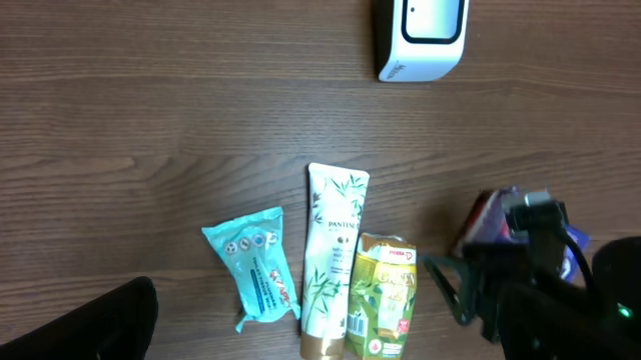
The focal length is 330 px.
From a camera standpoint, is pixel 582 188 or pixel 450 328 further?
pixel 582 188

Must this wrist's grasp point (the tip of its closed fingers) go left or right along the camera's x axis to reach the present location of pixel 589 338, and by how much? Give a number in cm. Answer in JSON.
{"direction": "right", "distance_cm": 5.3}

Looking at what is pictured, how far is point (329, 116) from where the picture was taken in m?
0.396

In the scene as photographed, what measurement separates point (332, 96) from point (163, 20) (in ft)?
0.682

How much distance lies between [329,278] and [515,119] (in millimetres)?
341

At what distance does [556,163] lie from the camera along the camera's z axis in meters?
0.464

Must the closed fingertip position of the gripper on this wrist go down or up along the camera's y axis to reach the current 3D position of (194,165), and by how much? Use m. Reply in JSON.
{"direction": "up", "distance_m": 0.051}

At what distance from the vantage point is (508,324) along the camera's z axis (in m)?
0.083

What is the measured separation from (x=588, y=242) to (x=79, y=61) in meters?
0.695

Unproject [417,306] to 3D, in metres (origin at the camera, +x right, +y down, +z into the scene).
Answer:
(0.121, 0.159, 0.411)

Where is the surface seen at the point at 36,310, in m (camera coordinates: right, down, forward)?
(-0.288, 0.131, 0.325)

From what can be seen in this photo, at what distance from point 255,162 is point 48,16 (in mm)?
262

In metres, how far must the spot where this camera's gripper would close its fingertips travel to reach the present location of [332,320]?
0.274

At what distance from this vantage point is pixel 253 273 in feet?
1.112

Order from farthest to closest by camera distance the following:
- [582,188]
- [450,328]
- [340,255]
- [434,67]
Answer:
[582,188] → [450,328] → [434,67] → [340,255]

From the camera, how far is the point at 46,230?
330 mm

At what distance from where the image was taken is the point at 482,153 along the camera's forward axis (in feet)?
1.439

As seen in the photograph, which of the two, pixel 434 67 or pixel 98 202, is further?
pixel 434 67

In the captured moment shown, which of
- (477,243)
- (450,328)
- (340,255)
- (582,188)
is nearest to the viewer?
(477,243)

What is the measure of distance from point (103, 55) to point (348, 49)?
276 millimetres

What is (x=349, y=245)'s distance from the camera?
1.185ft

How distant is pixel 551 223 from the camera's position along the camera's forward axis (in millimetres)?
281

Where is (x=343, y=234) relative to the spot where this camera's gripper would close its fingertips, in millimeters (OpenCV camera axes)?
(24, 25, 265)

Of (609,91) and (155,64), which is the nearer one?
(155,64)

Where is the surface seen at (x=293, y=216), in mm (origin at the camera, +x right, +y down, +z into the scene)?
(-33, 42, 383)

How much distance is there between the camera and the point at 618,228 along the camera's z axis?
0.483 metres
